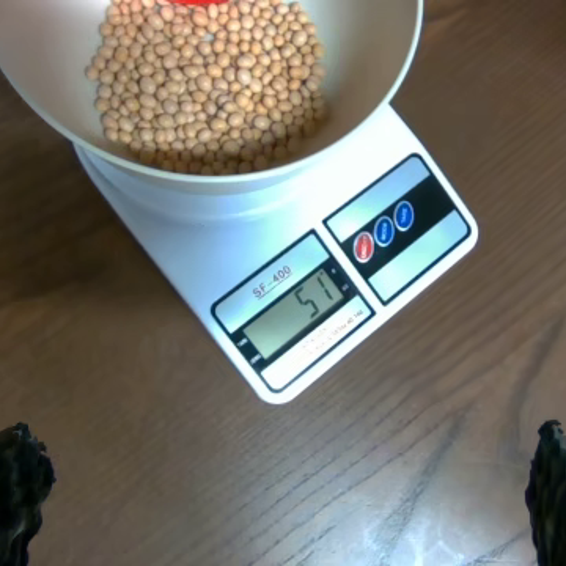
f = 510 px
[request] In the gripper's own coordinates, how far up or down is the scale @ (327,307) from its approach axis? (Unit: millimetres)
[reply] It's 54 mm down in the gripper's frame.
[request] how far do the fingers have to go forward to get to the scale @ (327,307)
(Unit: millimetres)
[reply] 160 mm or so.
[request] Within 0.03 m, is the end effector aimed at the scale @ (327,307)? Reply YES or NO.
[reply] NO
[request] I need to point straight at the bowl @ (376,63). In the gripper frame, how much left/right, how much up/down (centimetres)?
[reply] Shift 3.6 cm to the right and 6.1 cm up.
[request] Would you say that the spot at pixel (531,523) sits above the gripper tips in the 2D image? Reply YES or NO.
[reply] NO.
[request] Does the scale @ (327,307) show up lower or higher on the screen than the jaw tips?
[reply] The scale @ (327,307) is higher in the frame.
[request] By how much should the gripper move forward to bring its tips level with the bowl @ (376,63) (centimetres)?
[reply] About 16.7 cm.
